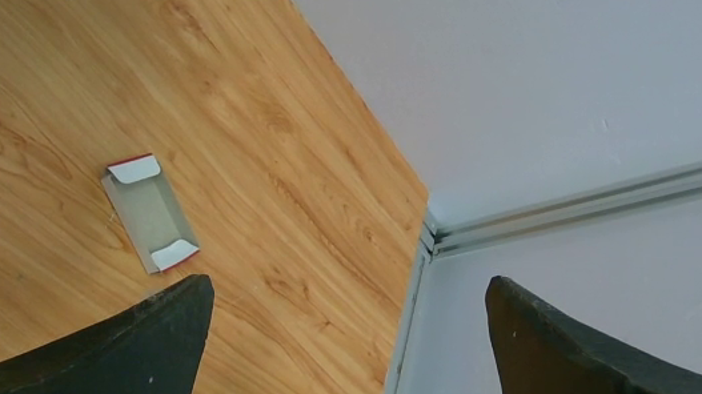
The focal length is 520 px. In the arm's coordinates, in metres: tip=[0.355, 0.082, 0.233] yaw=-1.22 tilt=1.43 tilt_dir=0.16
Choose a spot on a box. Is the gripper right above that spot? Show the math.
Box: at (139, 191)
Where the gripper would land: (11, 372)
Offset right in the image ~ 0.040 m
Offset up in the image ~ 0.123 m
Image right, in the arm's axes = (cos(yaw), sin(yaw)) = (cos(-1.22), sin(-1.22)) = (0.344, -0.939)
Image up, in the arm's axes = (-sin(yaw), cos(yaw)) = (0.939, 0.344)
Move = offset right * image right + offset up * image up = 0.040 * (0.344, -0.939) + 0.123 * (0.939, 0.344) = (0.129, 0.005) m
Goal = tip + move = (0.355, 0.082) + (0.129, 0.005) = (0.484, 0.087) m
Distance to move = sqrt(0.129**2 + 0.005**2) = 0.129 m
Lined up (within 0.02 m)? 0.129 >= 0.02, so no
